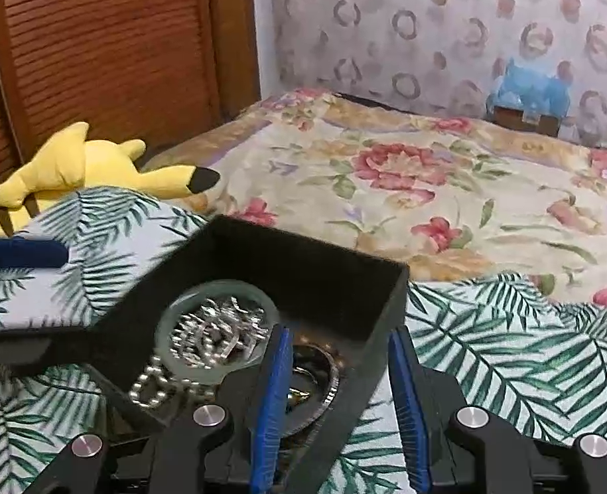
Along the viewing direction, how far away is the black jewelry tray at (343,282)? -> Around 224 millimeters
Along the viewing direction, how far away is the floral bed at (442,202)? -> Around 872 millimeters
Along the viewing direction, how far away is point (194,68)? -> Around 1212 millimeters
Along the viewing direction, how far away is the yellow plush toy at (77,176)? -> Around 635 millimeters
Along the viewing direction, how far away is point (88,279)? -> Around 307 millimeters
